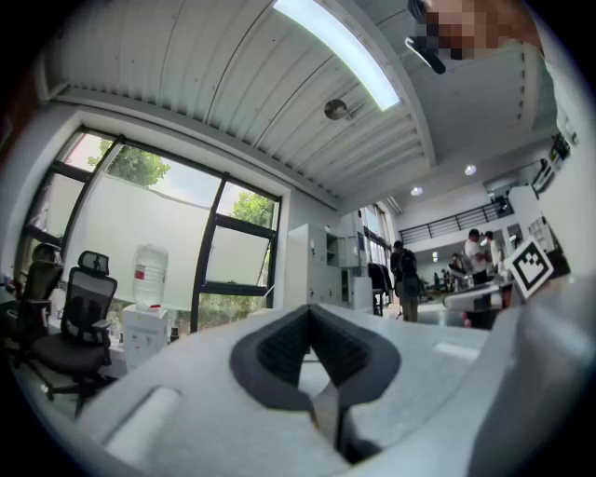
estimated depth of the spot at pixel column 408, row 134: 4.3 feet
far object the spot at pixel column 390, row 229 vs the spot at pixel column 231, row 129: the spot at pixel column 390, row 229
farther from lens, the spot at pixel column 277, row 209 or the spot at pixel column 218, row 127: the spot at pixel column 277, row 209
